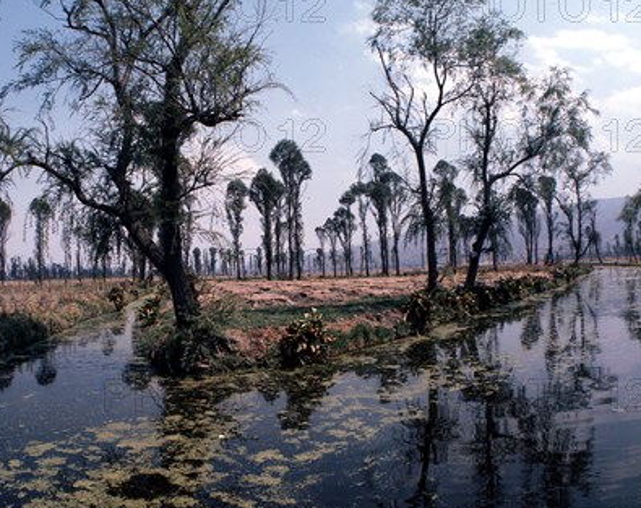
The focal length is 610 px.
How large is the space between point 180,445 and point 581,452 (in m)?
5.82

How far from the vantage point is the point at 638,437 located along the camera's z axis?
9.54 m

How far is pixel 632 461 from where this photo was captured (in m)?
8.44

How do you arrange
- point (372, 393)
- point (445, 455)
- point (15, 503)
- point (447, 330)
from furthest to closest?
point (447, 330), point (372, 393), point (445, 455), point (15, 503)

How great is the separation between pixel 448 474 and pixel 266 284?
3362 cm

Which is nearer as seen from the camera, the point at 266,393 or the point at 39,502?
the point at 39,502

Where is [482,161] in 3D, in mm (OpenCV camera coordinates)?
(9269, -5356, 36100)

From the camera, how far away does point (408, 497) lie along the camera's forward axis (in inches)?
288

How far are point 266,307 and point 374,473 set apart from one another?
58.6 ft

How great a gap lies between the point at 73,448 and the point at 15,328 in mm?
14207

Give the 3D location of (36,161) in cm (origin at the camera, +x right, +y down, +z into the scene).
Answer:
(-837, -273, 1722)

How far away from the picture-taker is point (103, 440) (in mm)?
9780

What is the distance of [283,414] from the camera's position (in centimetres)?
1133

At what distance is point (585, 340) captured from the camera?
66.3 feet

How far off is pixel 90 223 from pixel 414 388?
11.1 metres

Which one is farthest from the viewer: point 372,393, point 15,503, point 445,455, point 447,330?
point 447,330

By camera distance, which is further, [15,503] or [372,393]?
[372,393]

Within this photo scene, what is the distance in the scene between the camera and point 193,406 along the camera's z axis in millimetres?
12053

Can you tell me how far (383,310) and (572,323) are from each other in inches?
295

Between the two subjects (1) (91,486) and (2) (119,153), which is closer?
(1) (91,486)

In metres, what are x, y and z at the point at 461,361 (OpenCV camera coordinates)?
(3.72, 2.84, 16.73)

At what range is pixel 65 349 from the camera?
21.0m

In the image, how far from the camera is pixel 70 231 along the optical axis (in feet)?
61.0
